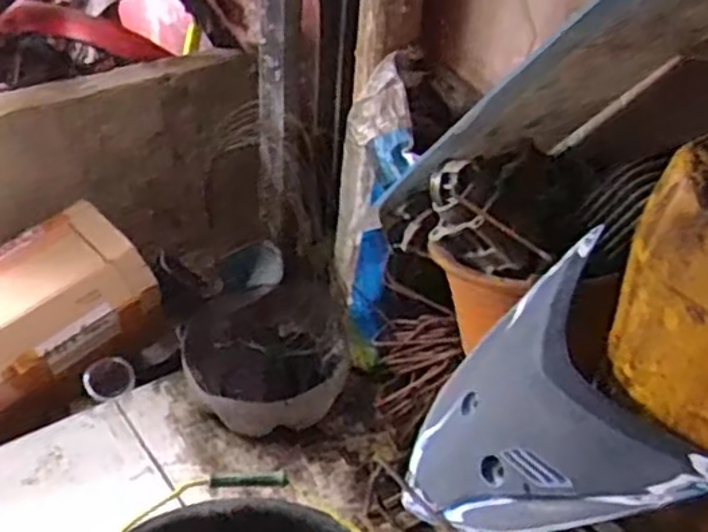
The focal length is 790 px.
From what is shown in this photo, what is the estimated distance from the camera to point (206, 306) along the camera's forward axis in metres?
1.39

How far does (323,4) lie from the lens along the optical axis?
50.25 inches

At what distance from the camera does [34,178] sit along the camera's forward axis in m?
1.30

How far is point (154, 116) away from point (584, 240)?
0.82 metres

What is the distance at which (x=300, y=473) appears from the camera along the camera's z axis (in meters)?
1.12

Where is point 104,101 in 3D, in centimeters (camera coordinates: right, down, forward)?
(-42.7, -28.1, 131.2)

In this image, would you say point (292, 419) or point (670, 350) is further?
point (292, 419)

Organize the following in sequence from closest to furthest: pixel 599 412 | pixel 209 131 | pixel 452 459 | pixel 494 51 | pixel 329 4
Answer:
1. pixel 599 412
2. pixel 452 459
3. pixel 494 51
4. pixel 329 4
5. pixel 209 131

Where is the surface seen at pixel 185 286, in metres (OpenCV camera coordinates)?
(-0.305, 0.036, 1.400)

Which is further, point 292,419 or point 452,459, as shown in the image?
point 292,419

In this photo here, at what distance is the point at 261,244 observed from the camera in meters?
1.35

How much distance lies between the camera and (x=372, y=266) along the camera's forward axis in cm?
118.4

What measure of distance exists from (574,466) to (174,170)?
92.1cm

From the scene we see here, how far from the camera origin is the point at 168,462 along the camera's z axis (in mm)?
1116

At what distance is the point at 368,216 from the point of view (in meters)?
1.15

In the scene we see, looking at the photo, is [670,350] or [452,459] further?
[452,459]

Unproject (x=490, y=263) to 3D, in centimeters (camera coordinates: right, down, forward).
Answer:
(15.1, -0.3, 89.3)

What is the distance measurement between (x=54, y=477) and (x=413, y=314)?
55.7 centimetres

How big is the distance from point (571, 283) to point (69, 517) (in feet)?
2.33

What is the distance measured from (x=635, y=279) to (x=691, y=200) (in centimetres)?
9.3

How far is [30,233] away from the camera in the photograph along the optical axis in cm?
128.0

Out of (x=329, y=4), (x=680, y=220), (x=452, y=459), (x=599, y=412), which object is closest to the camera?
(x=680, y=220)

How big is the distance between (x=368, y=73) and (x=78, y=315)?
56.3 cm
